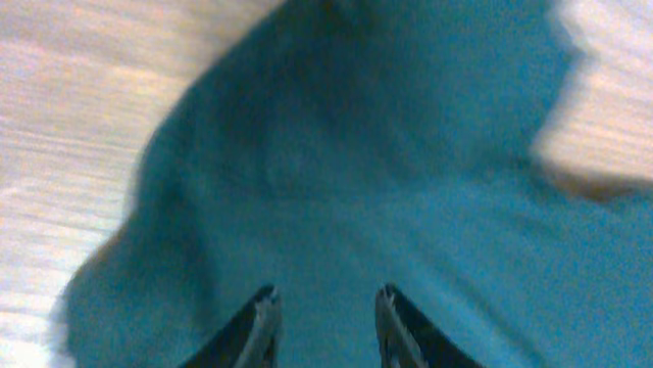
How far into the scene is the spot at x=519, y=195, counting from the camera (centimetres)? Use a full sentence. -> The spot at x=519, y=195 has a depth from the camera of 18.4 centimetres.
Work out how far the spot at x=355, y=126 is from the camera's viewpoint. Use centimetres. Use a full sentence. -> The estimated depth of the spot at x=355, y=126 from the camera is 15.9 centimetres.
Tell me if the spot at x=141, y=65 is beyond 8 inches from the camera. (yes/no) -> no
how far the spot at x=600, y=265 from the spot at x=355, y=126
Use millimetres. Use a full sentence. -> The direct distance between the spot at x=600, y=265 and the spot at x=355, y=126 works out to 178 millimetres.
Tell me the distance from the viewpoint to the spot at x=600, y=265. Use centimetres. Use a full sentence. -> The spot at x=600, y=265 appears at a camera distance of 20.2 centimetres.
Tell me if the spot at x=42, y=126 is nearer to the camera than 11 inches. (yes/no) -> yes
